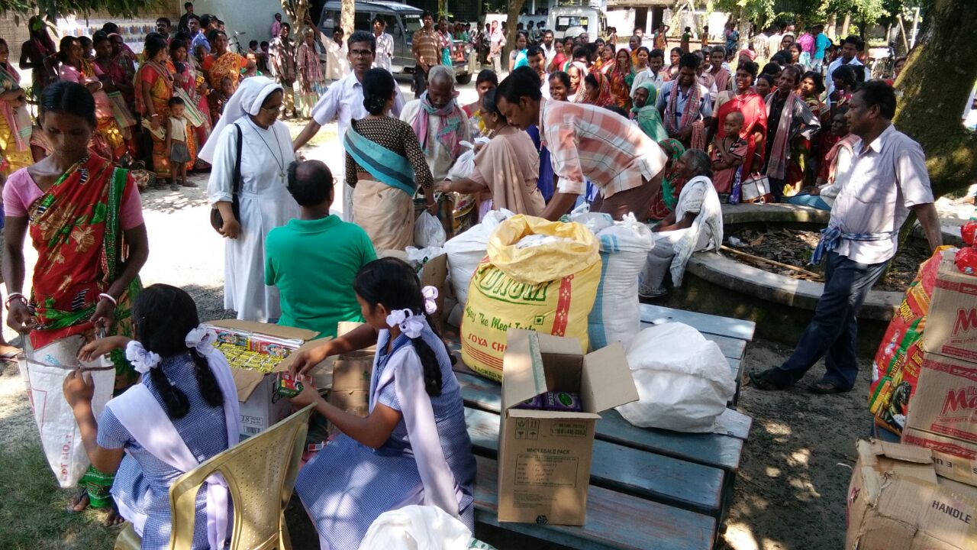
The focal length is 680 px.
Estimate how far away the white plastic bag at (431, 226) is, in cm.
426.2
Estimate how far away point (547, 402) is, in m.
2.279
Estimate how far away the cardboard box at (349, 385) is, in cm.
249.2
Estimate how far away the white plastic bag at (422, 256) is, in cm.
336.3
